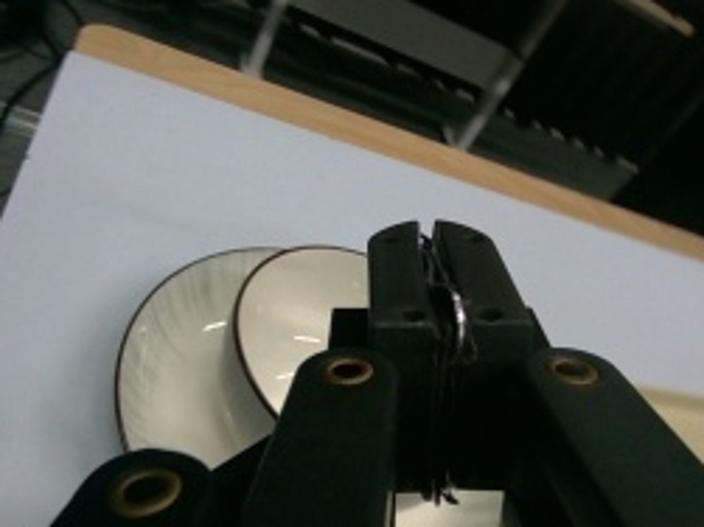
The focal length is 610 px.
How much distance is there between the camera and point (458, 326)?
0.082 meters

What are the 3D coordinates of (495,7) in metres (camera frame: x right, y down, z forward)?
(0.489, -0.876, 2.050)

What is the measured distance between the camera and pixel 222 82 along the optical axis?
0.519 metres

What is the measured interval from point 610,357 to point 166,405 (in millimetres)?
337

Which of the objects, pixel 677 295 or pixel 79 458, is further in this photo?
pixel 677 295

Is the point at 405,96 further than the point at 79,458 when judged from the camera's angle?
Yes

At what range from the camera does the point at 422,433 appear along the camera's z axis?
0.082 meters

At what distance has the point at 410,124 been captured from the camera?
6.910 feet

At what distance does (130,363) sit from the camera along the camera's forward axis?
0.244 metres

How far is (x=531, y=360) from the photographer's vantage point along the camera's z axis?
74 mm

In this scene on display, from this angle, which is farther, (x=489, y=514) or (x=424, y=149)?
(x=424, y=149)

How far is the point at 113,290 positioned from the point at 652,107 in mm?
2835

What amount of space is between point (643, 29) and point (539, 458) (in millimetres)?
2731

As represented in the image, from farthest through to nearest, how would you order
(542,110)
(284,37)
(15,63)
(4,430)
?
(542,110)
(284,37)
(15,63)
(4,430)

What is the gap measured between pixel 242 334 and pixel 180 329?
55mm

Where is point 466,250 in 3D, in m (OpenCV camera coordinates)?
(0.019, -0.002, 0.102)

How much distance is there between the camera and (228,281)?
0.300 m

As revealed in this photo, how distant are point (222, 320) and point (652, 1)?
140.8 centimetres

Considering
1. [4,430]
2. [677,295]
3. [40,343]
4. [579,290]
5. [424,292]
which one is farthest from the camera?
[677,295]

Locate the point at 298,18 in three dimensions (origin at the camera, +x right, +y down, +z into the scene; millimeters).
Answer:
(-188, -868, 2144)

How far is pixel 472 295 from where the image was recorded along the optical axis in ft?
0.286

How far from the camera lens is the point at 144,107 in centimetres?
40.9

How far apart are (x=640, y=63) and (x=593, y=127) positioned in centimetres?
33.1
